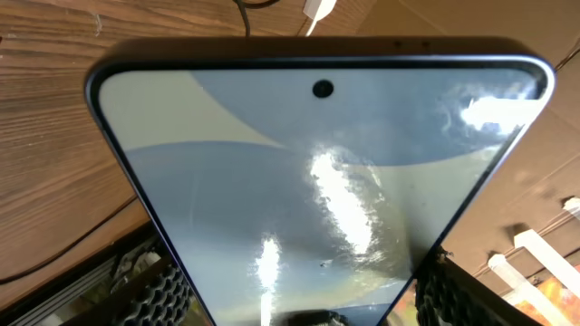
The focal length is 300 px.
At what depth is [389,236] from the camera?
0.082 meters

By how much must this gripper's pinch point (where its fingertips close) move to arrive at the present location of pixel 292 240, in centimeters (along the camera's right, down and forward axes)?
(0.1, -1.2, -1.3)

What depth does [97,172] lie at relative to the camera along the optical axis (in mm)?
308

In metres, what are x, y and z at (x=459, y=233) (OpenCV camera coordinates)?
(0.517, 0.213, 0.897)

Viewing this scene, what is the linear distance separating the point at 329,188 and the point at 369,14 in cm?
86.5

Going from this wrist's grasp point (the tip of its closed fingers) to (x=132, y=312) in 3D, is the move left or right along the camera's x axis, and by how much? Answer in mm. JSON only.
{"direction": "left", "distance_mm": 36}

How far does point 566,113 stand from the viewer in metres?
0.703

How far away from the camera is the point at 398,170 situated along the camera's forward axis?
0.066 m

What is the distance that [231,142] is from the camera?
6.1 cm

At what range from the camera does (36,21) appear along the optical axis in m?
0.170

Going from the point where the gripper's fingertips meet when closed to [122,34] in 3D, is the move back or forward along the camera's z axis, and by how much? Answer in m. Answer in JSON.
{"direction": "forward", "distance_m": 0.126}

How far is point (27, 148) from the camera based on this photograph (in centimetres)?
22.1

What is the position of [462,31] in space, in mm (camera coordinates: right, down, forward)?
(432, -333, 731)

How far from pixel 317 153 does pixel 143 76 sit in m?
0.037

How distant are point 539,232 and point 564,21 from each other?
539 millimetres

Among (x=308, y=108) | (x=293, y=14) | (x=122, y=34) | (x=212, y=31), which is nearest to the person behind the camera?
(x=308, y=108)

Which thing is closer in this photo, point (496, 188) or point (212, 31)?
point (212, 31)

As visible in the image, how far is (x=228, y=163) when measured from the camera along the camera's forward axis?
65 millimetres

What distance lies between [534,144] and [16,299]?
105.2 centimetres

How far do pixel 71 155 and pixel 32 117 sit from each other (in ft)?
0.198

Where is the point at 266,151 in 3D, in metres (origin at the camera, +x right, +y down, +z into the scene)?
(-0.005, -0.003, 0.063)

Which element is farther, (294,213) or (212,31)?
(212,31)

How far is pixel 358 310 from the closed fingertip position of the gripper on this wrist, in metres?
0.033

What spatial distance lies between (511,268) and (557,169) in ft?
1.062

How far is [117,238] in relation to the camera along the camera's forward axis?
45.0 cm

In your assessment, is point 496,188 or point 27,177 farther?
point 496,188

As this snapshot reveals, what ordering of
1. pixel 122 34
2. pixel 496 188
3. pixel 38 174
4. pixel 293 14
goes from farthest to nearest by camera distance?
pixel 496 188, pixel 293 14, pixel 38 174, pixel 122 34
